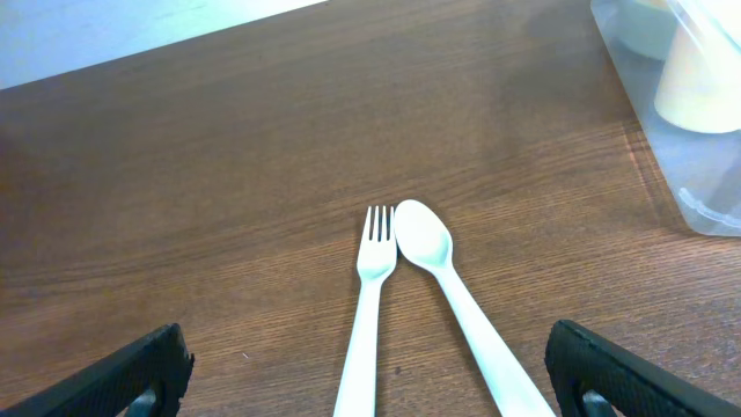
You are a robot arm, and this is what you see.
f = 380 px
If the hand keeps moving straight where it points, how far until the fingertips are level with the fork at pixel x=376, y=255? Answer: 13.8 cm.
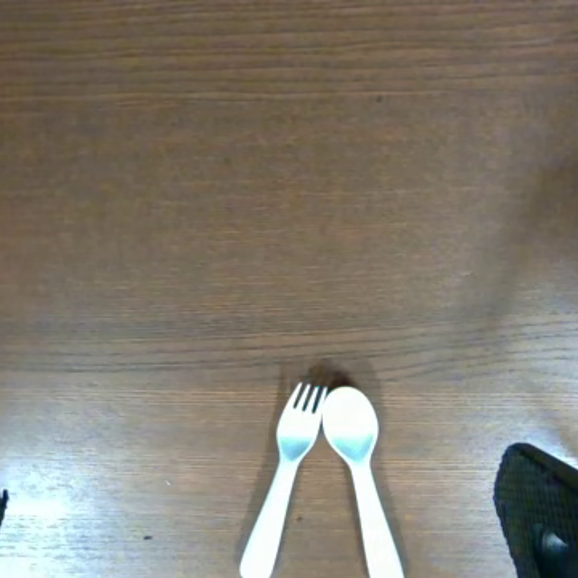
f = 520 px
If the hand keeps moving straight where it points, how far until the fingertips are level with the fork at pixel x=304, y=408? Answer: 19.4 cm.
